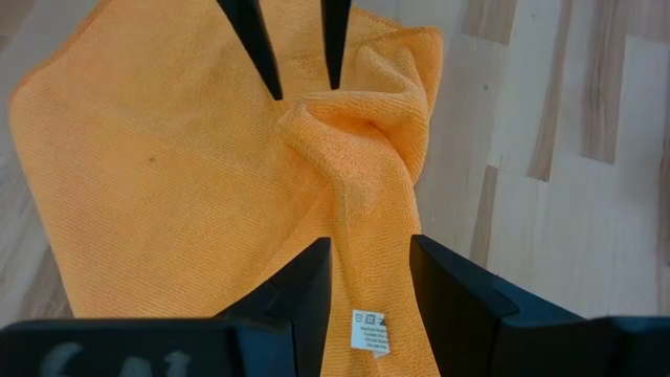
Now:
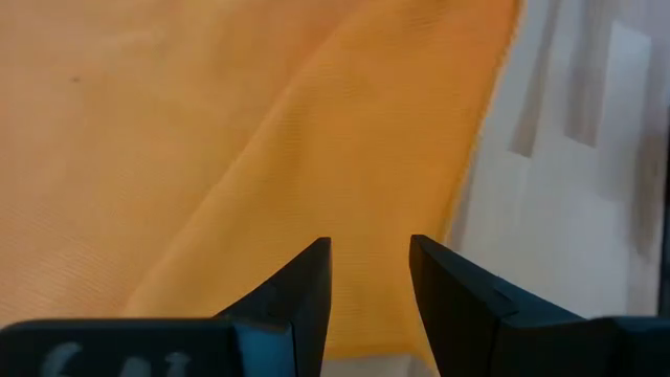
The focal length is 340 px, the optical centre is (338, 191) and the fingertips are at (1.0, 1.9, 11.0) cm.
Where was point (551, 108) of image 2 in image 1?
[565, 131]
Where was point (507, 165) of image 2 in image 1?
[525, 189]
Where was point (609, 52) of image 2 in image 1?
[622, 70]
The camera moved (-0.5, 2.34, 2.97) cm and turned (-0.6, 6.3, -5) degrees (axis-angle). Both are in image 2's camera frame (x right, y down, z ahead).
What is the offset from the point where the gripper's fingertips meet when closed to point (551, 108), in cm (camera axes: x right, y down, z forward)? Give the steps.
In image 1: (565, 131)
Lens distortion: small
Without the rotation = (565, 131) rotated by (0.6, -6.3, 5) degrees = (519, 148)
Disparity in y = 148 - 108 = 40 px
Pixels from centre = 148 - 191 = -43 px
Depth = (focal length * move down - pixels from centre * move ahead) / disparity = (340 * 2.34 - (-43) * 2.97) / 40 = (795.6 - (-127.71)) / 40 = 923.31 / 40 = 23.1 cm
Right of the camera = (x - centre x) * depth / focal length = (551 - 338) * 23.1 / 340 = 14.5 cm
Down from the camera = (y - centre y) * depth / focal length = (108 - 191) * 23.1 / 340 = -5.6 cm
From the fingertips = (right, down, depth) - fingertips = (14.5, -5.6, 23.1) - (1.0, 1.9, 11.0) = (13.5, -7.5, 12.1) cm
Would closing now pinch that exact spot? no
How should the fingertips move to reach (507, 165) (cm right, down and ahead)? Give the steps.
In image 1: (525, 189)
Lens distortion: small
Without the rotation = (525, 189) rotated by (0.6, -6.3, 5) degrees = (479, 200)
Disparity in y = 200 - 165 = 35 px
Pixels from centre = 200 - 191 = 9 px
Depth = (focal length * move down - pixels from centre * move ahead) / disparity = (340 * 2.34 - 9 * 2.97) / 35 = (795.6 - 26.73) / 35 = 768.87 / 35 = 22.0 cm
Right of the camera = (x - centre x) * depth / focal length = (507 - 338) * 22.0 / 340 = 10.9 cm
Down from the camera = (y - centre y) * depth / focal length = (165 - 191) * 22.0 / 340 = -1.7 cm
From the fingertips = (right, down, depth) - fingertips = (10.9, -1.7, 22.0) - (1.0, 1.9, 11.0) = (9.9, -3.6, 11.0) cm
Would closing now pinch that exact spot? no
